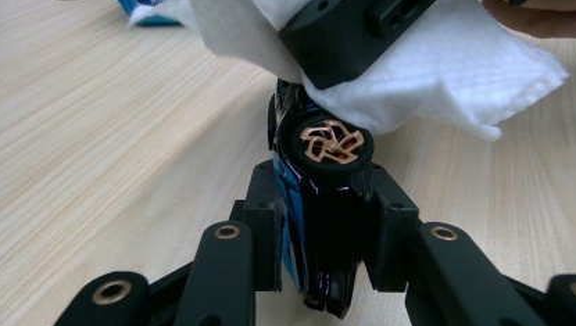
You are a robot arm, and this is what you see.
camera range to the black toy car at x=322, y=206 (inches) ... 3
camera range to the point at x=11, y=18 (inches) ... 11
camera range to the point at x=244, y=83 (inches) ... 8
camera range to the point at x=7, y=217 (inches) ... 6
camera range to the point at x=360, y=82 (inches) ... 3
camera range to the point at x=436, y=24 (inches) ... 3
the point at x=65, y=129 depth from viewpoint (inches) ... 7
